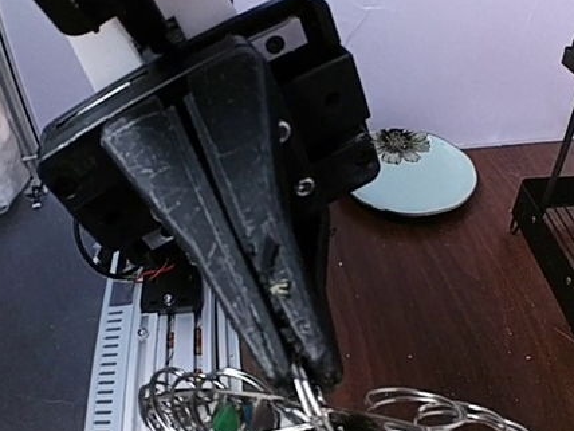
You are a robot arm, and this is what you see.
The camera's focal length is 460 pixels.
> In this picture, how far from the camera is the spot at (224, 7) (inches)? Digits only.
5.1
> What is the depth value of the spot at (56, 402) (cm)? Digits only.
39.5
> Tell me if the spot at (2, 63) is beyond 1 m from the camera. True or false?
false
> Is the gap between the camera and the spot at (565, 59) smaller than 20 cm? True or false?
false
